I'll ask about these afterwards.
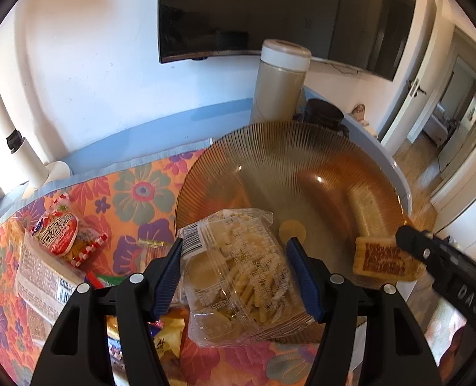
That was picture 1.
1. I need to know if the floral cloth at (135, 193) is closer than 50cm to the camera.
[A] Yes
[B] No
[A]
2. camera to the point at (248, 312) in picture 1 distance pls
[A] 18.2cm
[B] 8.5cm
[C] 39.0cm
[B]
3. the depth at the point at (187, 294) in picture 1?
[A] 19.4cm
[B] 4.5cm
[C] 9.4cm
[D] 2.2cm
[C]
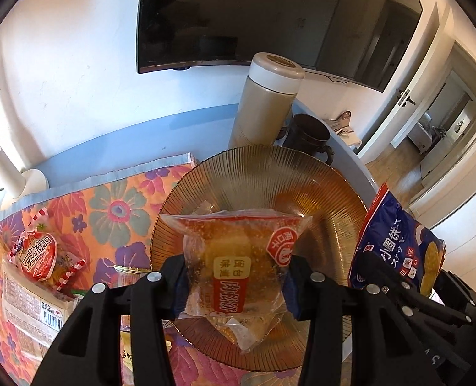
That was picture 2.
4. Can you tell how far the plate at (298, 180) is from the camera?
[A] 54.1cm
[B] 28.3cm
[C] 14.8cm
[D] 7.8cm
[B]
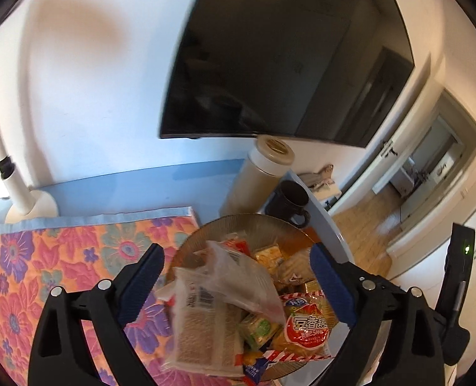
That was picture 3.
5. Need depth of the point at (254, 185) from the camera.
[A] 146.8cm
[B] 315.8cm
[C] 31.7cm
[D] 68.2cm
[C]
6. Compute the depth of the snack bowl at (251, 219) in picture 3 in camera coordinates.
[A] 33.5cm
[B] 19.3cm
[A]
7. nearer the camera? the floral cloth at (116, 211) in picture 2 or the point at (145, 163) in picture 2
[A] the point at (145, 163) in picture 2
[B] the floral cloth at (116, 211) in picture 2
[B]
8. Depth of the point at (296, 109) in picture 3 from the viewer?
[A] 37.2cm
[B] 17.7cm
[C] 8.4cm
[A]
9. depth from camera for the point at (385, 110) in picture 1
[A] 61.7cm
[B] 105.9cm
[B]
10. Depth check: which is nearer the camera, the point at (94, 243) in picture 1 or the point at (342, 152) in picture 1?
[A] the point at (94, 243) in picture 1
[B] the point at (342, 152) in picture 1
[A]
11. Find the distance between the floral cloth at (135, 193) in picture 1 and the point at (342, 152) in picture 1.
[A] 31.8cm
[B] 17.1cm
[A]
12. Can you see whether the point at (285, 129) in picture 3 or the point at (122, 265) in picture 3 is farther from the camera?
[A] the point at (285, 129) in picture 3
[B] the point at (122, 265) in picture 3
[A]
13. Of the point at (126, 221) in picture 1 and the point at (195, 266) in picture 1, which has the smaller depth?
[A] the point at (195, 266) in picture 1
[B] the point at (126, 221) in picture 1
[A]
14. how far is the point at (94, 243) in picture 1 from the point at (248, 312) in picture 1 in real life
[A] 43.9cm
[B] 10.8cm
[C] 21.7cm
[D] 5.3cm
[C]
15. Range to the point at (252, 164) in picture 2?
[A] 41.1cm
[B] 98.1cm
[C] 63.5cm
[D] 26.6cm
[D]
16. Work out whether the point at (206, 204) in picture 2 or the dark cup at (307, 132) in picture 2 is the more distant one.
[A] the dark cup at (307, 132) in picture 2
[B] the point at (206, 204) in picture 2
[A]
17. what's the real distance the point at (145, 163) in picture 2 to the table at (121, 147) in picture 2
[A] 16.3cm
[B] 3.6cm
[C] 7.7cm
[C]
